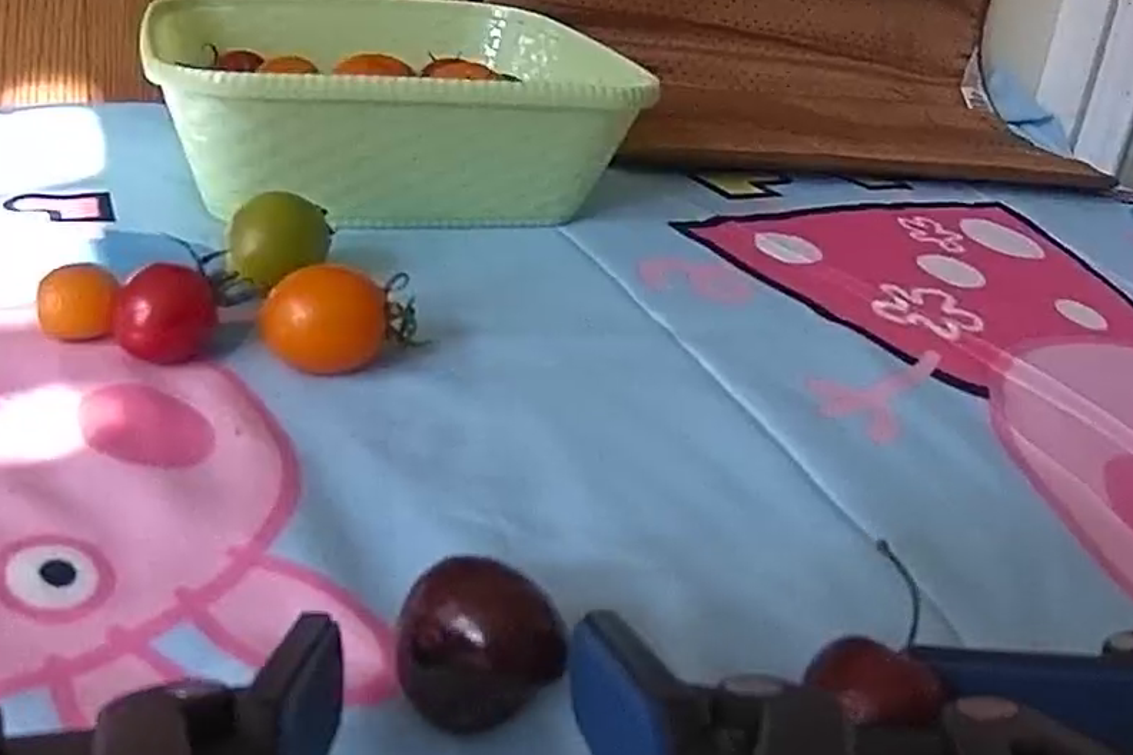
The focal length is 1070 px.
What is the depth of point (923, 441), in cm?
27.4
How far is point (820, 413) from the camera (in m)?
0.278
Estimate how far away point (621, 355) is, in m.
0.291
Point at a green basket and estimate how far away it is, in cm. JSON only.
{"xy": [388, 153], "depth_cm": 32.6}
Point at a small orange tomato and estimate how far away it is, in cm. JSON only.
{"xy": [77, 295], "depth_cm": 25.6}
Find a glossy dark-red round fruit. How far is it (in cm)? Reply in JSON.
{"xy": [475, 644], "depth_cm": 16.4}
